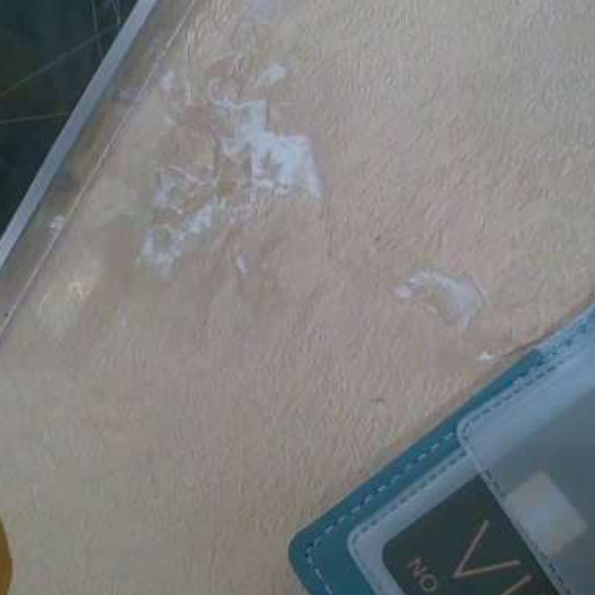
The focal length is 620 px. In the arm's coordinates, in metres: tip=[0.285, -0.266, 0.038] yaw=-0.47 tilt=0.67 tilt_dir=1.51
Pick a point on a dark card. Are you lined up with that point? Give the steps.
Dark card: at (462, 565)
Spot straight below the gripper: (339, 504)
Offset right in the image ≈ 0.022 m
Offset up in the image ≈ -0.008 m
Image right, in the arm's axes = (cos(yaw), sin(yaw)) = (cos(-0.47), sin(-0.47)) = (0.892, -0.453)
Image up, in the arm's axes = (-sin(yaw), cos(yaw)) = (0.453, 0.892)
Move = offset right * image right + offset up * image up = 0.022 * (0.892, -0.453) + (-0.008) * (0.453, 0.892) = (0.016, -0.017) m
Goal = tip + move = (0.285, -0.266) + (0.016, -0.017) = (0.301, -0.283) m
Length of the move = sqrt(0.016^2 + (-0.017)^2) = 0.023 m
Lined up (within 0.02 m)? 0.023 >= 0.02, so no
